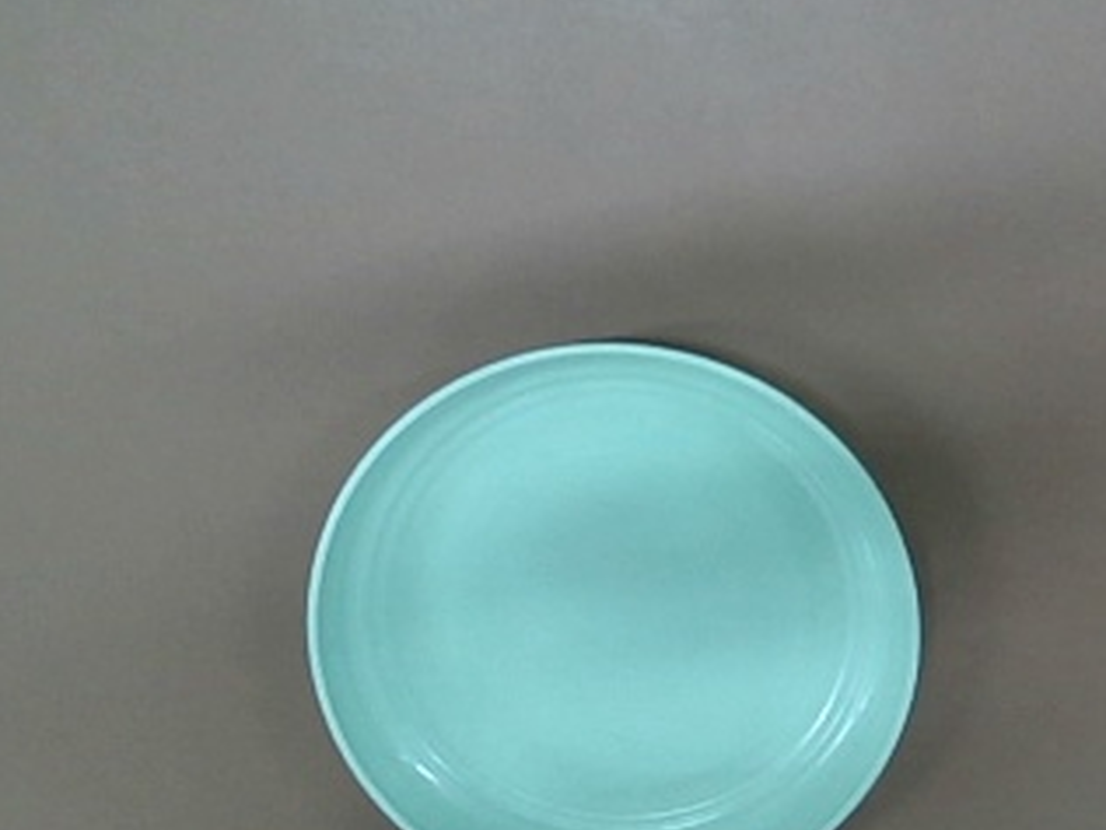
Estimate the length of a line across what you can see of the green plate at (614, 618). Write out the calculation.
True span ≈ 19.9 cm
Edges: (309, 626), (918, 626)
Apparent span = 918 − 309 = 609 px
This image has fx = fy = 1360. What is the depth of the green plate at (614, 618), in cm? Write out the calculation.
Distance from the camera = focal length × true span ÷ apparent span = 1360 × 19.9 ÷ 609 = 44.4 cm
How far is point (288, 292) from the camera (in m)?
0.44
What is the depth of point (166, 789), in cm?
48.2
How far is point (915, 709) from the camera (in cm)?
47.7
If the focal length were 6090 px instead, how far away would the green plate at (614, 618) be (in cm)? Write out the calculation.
Distance from the camera = focal length × true span ÷ apparent span = 6090 × 19.9 ÷ 609 = 199.0 cm
